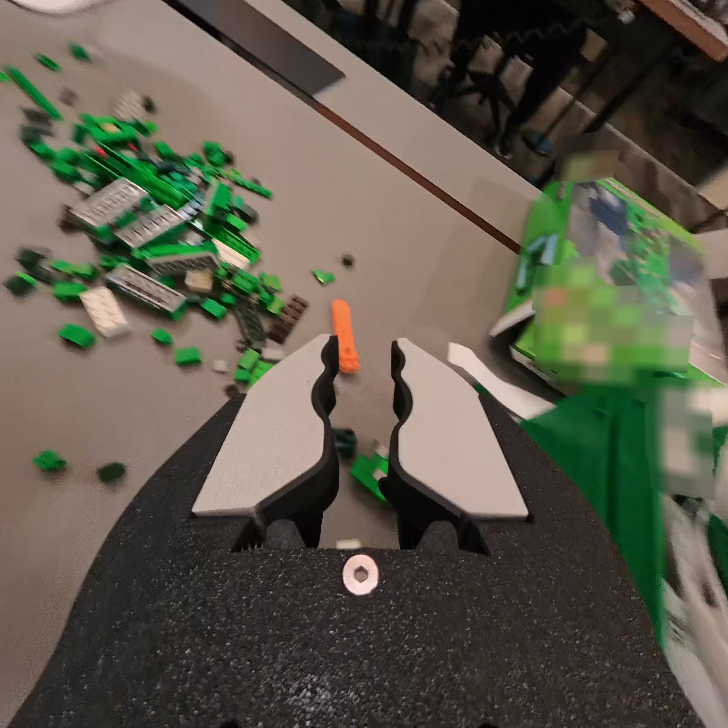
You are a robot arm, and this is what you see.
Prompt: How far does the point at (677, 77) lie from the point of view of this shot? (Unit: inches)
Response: Roughly 97.6 in.

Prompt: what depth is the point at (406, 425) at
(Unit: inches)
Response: Roughly 3.3 in.

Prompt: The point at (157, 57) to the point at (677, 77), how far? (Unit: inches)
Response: Roughly 158.5 in.

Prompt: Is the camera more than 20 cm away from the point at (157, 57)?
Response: Yes.

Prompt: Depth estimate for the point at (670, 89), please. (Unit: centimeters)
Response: Roughly 253.0 cm.

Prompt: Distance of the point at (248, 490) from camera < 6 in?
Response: Yes.

